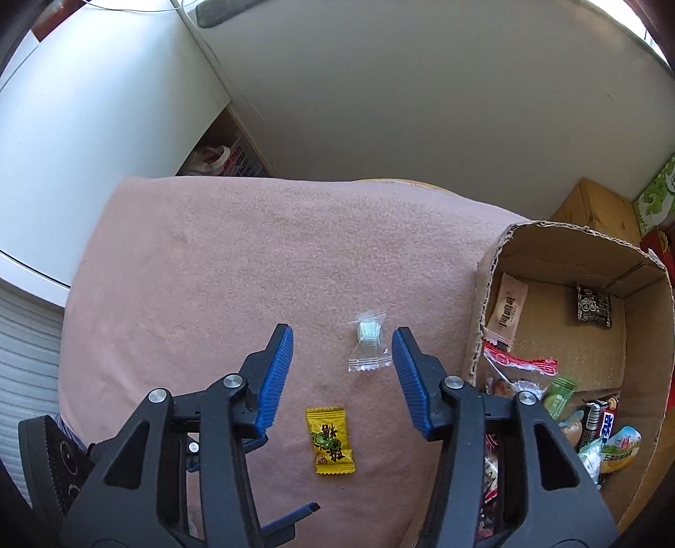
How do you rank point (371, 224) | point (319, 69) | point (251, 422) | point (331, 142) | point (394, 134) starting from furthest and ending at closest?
point (331, 142), point (394, 134), point (319, 69), point (371, 224), point (251, 422)

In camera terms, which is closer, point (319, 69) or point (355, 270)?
point (355, 270)

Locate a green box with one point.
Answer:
(658, 189)

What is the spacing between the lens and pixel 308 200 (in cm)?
21.7

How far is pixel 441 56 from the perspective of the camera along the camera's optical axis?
0.330m

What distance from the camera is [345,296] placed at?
17.8cm

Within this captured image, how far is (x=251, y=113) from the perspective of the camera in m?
0.613

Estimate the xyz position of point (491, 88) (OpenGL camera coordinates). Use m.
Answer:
(0.292, 0.342, -0.348)

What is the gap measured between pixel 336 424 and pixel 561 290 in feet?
0.601

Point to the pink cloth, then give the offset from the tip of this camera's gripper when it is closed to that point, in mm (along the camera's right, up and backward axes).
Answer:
(236, 261), offset (-88, 41, -82)

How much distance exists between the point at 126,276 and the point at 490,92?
67.3cm

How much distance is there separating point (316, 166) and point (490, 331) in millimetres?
761

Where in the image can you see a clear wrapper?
[368, 341]

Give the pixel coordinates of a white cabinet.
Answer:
[85, 105]

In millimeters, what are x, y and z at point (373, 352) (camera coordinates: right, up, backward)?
(22, -55, -158)

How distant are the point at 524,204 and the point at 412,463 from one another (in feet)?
2.475

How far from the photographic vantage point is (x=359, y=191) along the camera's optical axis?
0.689 ft

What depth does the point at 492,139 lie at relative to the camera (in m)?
0.463

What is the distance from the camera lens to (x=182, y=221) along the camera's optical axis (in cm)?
24.8

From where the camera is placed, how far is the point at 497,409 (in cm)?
6.5

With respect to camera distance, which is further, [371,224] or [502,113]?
[502,113]
